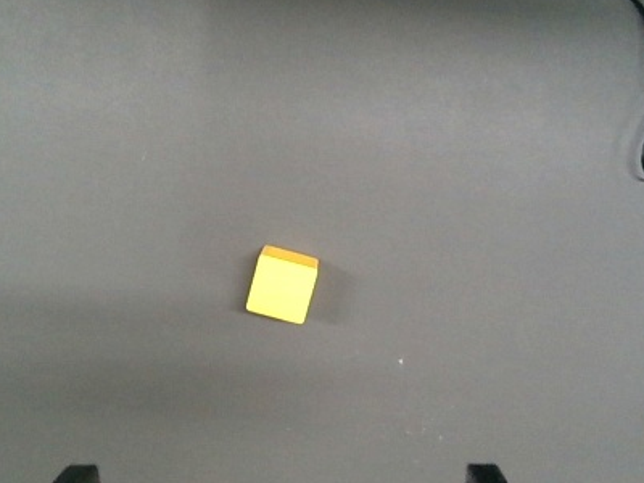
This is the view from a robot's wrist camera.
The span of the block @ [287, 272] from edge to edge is 5 centimetres.
